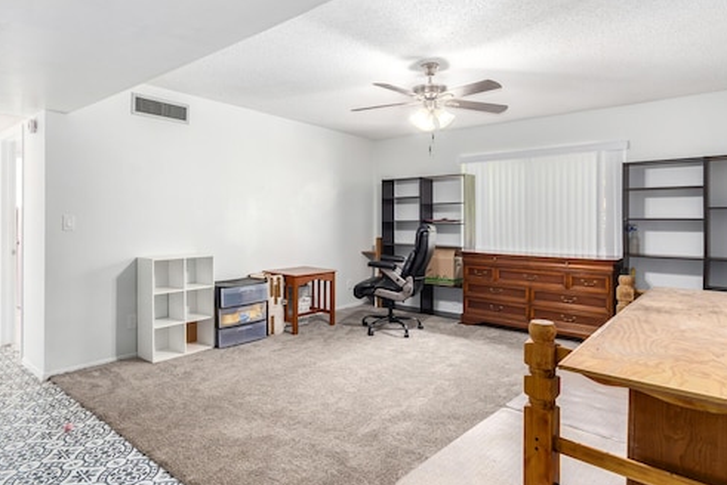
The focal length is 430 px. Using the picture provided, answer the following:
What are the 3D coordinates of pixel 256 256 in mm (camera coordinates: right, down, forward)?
(-1244, 155, 4987)

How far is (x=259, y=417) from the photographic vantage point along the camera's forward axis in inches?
109

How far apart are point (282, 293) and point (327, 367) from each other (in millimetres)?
1311

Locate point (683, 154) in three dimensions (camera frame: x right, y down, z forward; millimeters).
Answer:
(3145, -879, 4365)

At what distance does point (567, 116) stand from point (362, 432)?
4.23 m

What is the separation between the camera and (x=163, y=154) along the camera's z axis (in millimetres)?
4051

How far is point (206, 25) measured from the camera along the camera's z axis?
5.97 feet

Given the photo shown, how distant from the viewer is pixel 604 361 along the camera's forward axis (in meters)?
1.44

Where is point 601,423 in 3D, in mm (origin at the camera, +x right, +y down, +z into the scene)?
(1452, 1102, 2784)

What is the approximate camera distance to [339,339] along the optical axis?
15.0 ft

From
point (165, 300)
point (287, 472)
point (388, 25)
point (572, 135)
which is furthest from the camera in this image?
point (572, 135)

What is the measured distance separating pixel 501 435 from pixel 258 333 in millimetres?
2676

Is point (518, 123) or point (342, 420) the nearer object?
point (342, 420)

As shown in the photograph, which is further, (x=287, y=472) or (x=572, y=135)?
(x=572, y=135)

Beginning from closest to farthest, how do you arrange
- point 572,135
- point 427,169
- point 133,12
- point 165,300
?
point 133,12
point 165,300
point 572,135
point 427,169

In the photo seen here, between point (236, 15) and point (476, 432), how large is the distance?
253 cm

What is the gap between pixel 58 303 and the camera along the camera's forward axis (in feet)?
11.2

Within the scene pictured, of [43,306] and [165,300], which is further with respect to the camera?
[165,300]

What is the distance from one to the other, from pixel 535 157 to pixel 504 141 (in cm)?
44

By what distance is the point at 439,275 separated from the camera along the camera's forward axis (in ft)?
18.4

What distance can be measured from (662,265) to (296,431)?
404cm

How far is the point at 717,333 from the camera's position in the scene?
5.90 ft

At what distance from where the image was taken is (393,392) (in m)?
3.21
